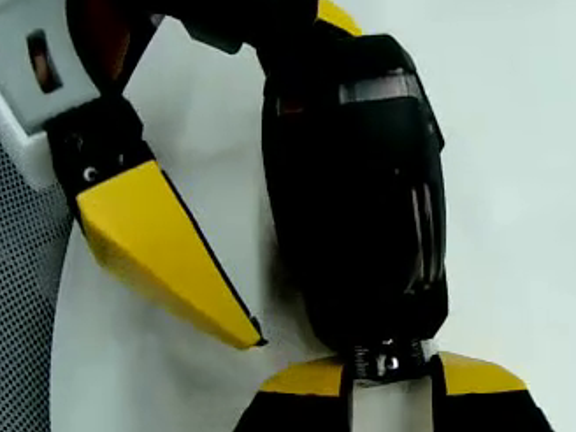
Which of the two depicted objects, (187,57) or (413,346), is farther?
(187,57)

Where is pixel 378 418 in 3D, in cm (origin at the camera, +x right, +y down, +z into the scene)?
(2.7, 7.2, 11.5)

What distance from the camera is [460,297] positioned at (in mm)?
129

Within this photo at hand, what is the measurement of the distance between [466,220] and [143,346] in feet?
0.508

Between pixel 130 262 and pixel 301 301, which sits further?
pixel 301 301

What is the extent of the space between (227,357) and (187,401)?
0.089 feet

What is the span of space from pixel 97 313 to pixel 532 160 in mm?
232

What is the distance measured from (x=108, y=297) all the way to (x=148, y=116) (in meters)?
0.129

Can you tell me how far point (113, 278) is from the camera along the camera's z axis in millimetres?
178

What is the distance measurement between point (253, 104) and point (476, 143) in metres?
0.132

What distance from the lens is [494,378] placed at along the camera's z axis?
0.078 metres

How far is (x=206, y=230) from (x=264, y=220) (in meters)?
0.030

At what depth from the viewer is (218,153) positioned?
0.669ft

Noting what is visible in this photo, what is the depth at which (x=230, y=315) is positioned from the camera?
0.277 feet

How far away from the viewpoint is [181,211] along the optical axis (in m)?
0.083

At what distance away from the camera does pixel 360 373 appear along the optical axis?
0.347 feet

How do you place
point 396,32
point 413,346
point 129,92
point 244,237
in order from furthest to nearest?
point 129,92
point 396,32
point 244,237
point 413,346

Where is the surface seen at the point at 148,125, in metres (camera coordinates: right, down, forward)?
(-0.099, -0.058, 0.238)

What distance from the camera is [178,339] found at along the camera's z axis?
0.497ft

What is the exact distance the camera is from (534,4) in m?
0.222

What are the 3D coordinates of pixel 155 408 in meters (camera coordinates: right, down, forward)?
(-0.062, 0.081, 0.137)

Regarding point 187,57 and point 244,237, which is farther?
point 187,57

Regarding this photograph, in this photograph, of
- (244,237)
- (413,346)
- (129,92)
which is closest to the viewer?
(413,346)
